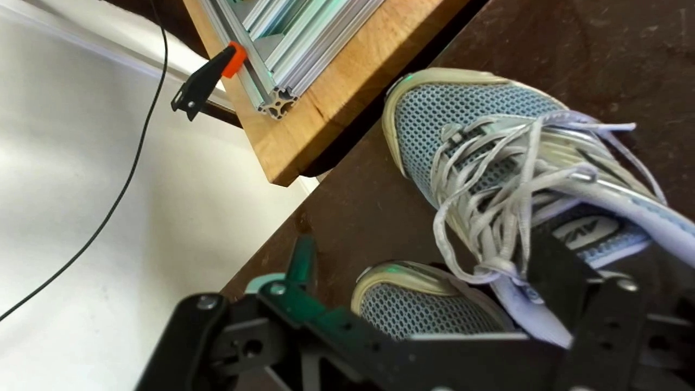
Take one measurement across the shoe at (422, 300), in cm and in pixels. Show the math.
Physical span ≈ 9.5 cm
Opposite edges: (352, 300), (492, 300)
Span in pixels = 492 - 352 = 140 px
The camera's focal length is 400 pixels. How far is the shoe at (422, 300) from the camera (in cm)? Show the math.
Distance from the camera = focal length · physical span / span in pixels = 400 · 9.5 / 140 = 27.1 cm
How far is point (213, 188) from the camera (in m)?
0.998
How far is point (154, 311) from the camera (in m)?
0.651
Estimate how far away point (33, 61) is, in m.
0.857
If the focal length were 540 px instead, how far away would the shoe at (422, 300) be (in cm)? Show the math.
Distance from the camera = focal length · physical span / span in pixels = 540 · 9.5 / 140 = 36.6 cm
